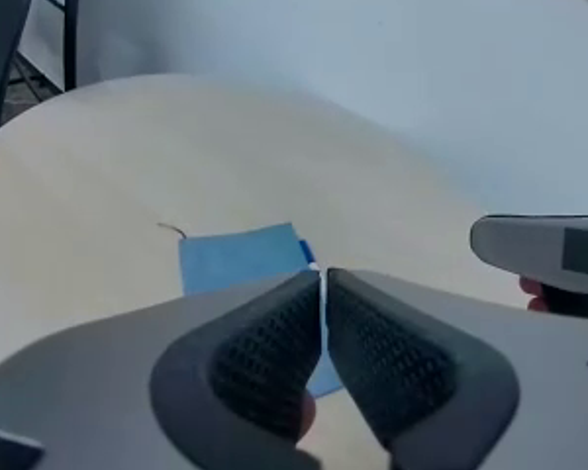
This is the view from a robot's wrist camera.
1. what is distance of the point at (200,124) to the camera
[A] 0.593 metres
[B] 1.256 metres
A
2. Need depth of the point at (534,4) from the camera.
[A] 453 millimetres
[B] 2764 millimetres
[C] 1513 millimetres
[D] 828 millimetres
A
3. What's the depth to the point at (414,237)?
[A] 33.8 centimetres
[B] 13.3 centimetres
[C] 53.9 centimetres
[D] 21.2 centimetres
C
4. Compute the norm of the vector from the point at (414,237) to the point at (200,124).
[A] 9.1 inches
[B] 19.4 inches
B
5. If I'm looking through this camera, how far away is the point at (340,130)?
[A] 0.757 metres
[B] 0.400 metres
A
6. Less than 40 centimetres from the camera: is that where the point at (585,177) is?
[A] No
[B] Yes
A
